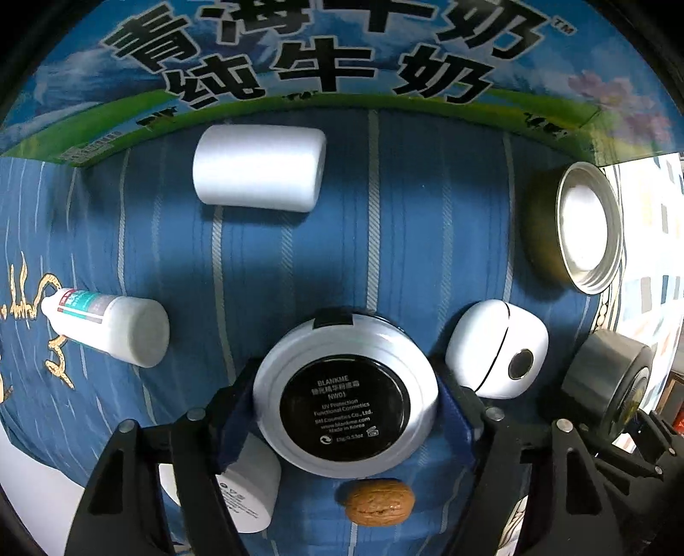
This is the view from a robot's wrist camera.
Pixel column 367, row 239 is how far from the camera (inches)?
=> 4.0 inches
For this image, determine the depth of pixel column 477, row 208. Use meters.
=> 0.097 meters
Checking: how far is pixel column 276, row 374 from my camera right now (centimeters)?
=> 8.2 centimeters
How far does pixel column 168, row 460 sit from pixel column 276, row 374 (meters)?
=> 0.048 meters
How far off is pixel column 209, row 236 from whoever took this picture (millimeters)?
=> 100 millimeters
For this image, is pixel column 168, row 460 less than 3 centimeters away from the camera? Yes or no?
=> No
